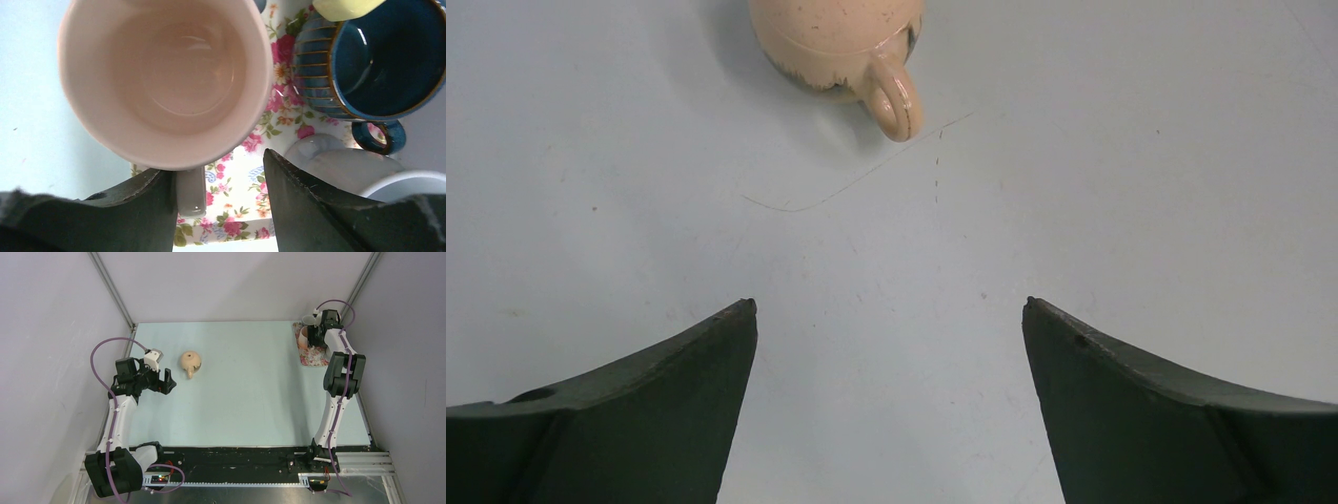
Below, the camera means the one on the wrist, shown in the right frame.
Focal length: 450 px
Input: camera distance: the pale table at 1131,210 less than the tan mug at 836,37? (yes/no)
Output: no
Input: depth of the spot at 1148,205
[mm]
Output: around 324 millimetres
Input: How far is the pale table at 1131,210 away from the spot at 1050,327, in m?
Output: around 0.239 metres
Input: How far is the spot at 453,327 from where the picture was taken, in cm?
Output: around 27.0 centimetres
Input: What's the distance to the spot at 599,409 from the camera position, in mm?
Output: around 67 millimetres
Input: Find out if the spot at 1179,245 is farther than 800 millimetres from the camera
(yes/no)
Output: no
